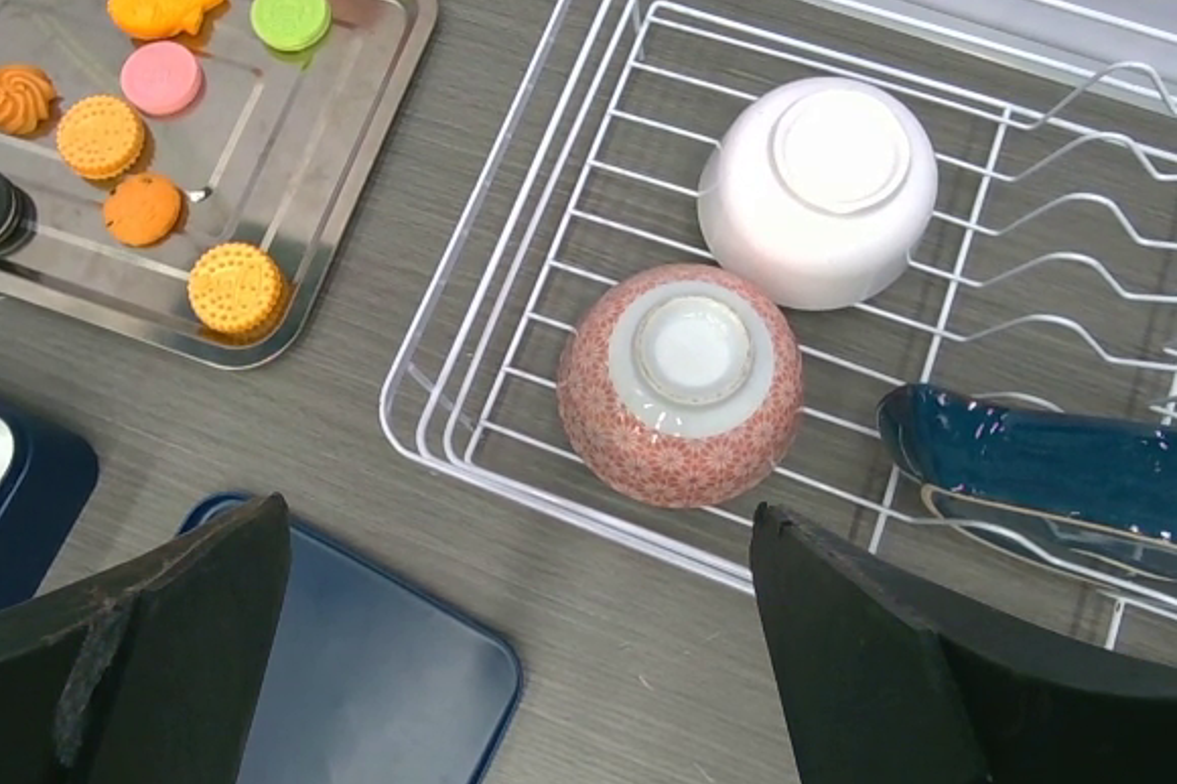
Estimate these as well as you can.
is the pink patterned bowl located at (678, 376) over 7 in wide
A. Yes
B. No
B.
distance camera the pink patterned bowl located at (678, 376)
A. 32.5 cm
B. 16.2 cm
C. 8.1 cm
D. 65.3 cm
A.
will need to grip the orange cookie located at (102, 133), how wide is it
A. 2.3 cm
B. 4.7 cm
B.
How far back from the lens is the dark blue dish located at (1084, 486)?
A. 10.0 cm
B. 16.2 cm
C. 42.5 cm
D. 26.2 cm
D.
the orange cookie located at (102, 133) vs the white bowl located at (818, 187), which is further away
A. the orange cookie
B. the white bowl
A.
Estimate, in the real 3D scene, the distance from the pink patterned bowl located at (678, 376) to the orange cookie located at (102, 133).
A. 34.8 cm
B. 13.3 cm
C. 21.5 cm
A.
